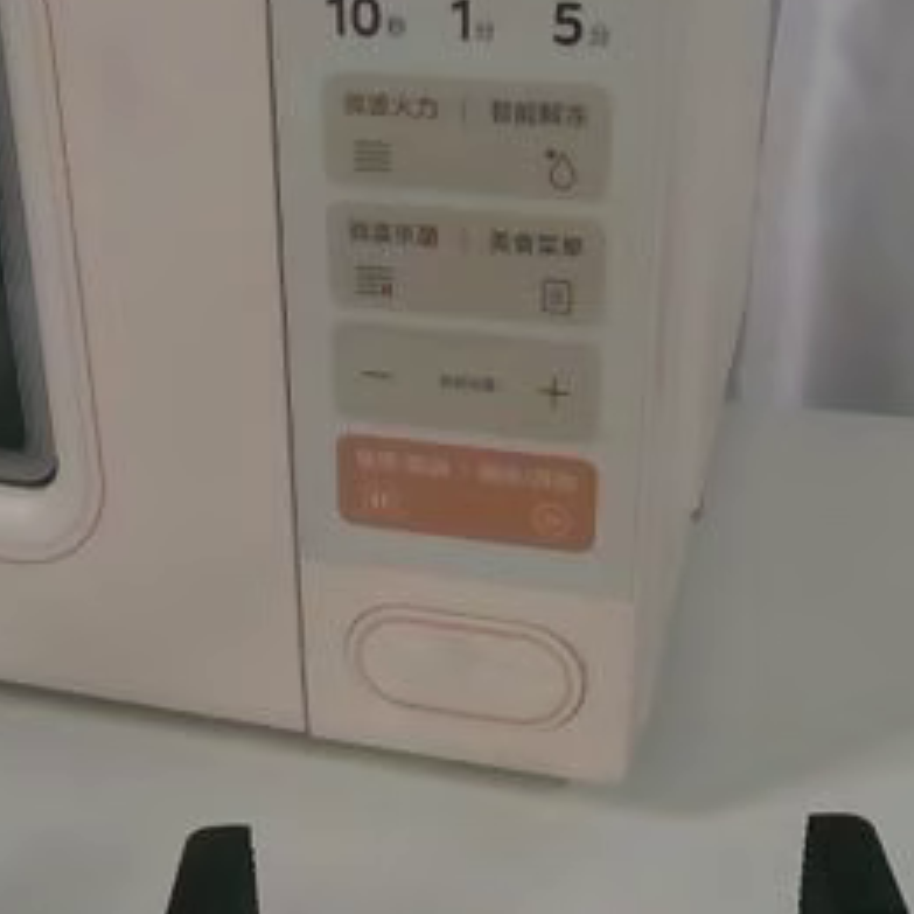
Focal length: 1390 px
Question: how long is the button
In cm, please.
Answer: Around 5.7 cm.

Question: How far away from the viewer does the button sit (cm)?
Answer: Around 32.4 cm.

